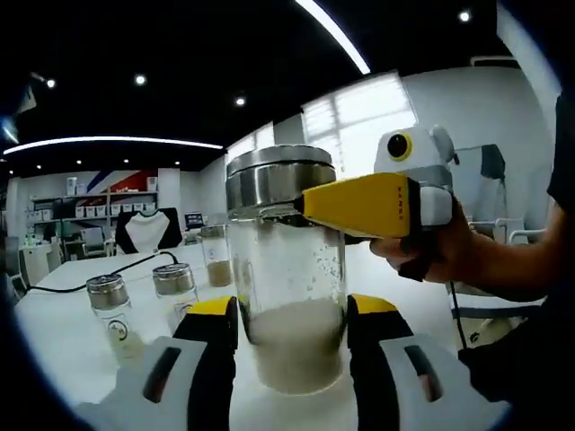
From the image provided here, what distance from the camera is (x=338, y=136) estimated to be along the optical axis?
2532mm

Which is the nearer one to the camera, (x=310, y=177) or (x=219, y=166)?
(x=310, y=177)

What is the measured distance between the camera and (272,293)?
3.12 inches

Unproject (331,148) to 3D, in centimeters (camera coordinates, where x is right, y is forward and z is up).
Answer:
(55.4, 262.7, 96.6)

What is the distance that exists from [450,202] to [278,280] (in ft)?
0.343

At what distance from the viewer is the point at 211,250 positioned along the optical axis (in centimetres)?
33.9

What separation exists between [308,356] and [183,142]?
4.103 meters

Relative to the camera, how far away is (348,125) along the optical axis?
2.416 meters

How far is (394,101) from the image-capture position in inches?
76.13

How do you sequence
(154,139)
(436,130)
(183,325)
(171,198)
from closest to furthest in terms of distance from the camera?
(183,325) → (436,130) → (154,139) → (171,198)

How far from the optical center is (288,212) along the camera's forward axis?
0.078 meters

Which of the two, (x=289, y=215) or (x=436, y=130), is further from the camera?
(x=436, y=130)

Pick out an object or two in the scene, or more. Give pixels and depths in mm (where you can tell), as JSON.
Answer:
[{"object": "white table", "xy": [63, 346]}, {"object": "steel lid", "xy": [278, 175], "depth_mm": 76}, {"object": "glass seasoning bottle", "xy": [292, 269]}, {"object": "black cable", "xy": [136, 263]}]

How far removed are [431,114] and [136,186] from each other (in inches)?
244.21

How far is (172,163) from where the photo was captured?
4.503m

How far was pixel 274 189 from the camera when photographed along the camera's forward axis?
0.248 ft

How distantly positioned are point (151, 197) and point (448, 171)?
539.2 cm

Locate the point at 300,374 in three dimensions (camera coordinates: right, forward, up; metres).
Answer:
(0.004, 0.074, -0.087)
